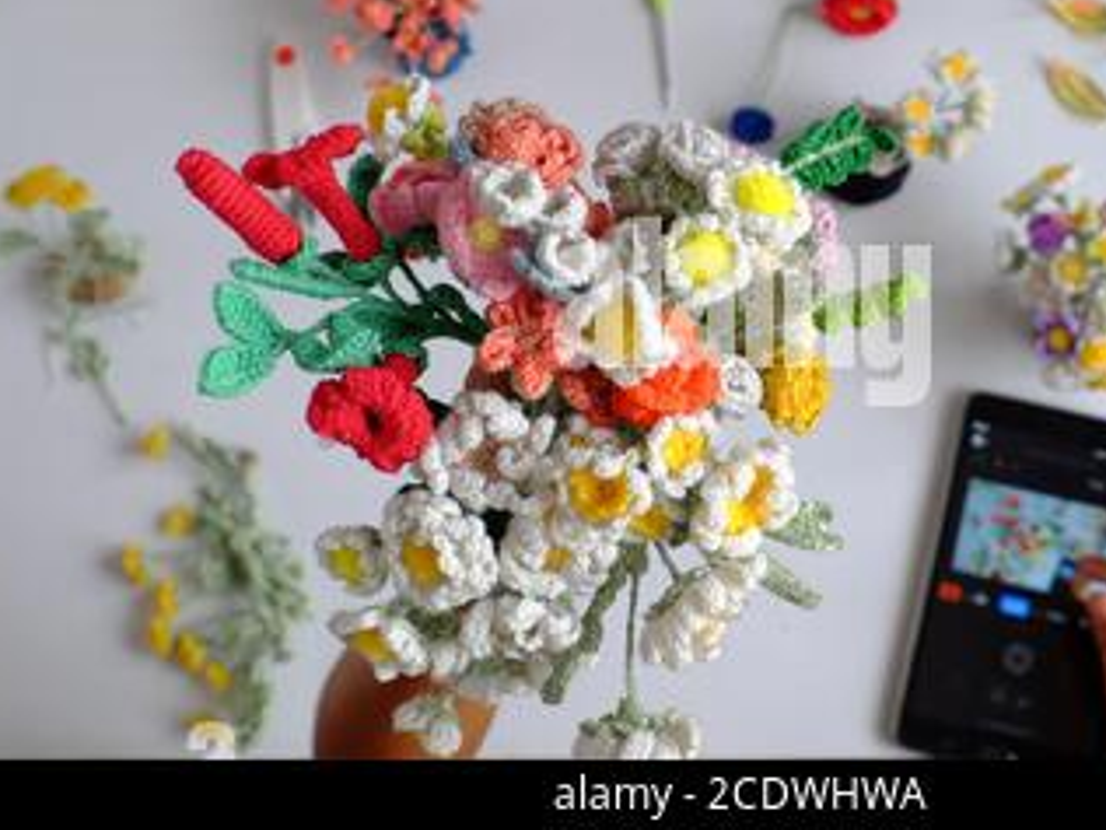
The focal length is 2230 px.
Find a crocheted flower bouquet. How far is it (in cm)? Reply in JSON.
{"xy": [551, 383], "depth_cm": 66.9}
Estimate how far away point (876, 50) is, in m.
0.975
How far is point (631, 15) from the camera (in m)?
0.960
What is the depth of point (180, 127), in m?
0.928
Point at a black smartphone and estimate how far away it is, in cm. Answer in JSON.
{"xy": [1023, 583], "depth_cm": 96.2}
